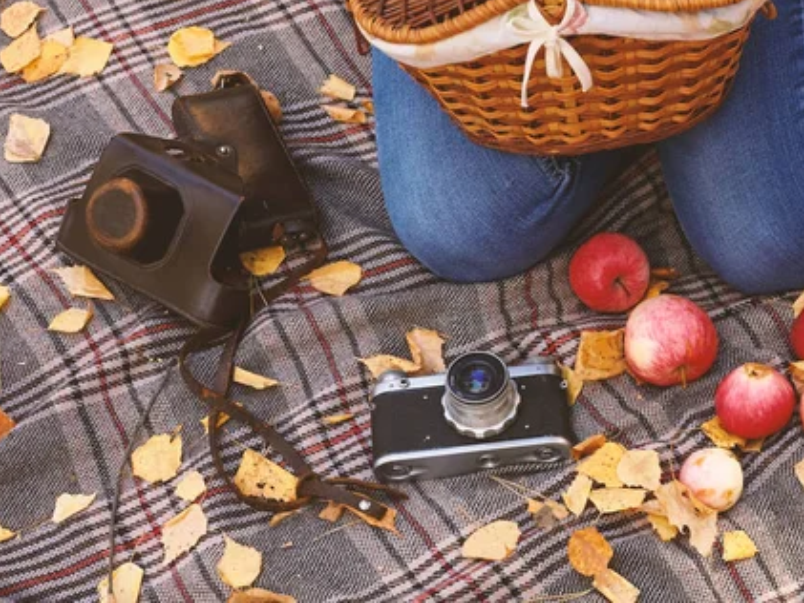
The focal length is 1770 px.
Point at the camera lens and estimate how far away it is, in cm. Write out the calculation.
Pixel: (480, 395)
Opposite edges: (476, 352), (484, 437)
Size in pixels = √((484 - 476)² + (437 - 352)²) = 85 px
True size ≈ 6.1 cm
Depth = focal length · true size / size in pixels = 1770 · 6.1 / 85 = 127.0 cm
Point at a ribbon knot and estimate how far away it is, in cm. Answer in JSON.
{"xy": [550, 42], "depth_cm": 107.8}
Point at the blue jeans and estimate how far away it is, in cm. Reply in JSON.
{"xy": [734, 161], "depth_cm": 134.9}
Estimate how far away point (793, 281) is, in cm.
137.0
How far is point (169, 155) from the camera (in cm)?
134.3
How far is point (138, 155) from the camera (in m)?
1.341
